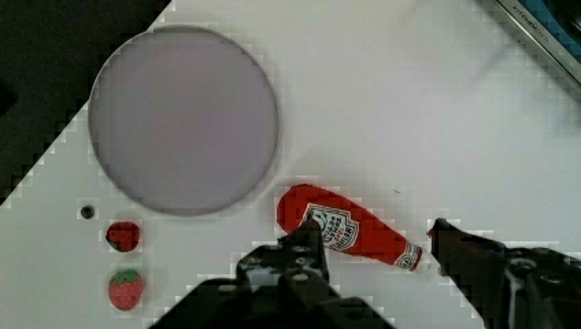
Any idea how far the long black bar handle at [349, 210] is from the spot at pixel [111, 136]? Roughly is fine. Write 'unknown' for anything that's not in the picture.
unknown
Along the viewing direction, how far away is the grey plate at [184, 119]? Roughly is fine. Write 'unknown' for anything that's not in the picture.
54cm
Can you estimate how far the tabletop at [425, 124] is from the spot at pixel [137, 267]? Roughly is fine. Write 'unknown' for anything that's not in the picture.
43cm
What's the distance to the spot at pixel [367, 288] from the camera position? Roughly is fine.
57cm
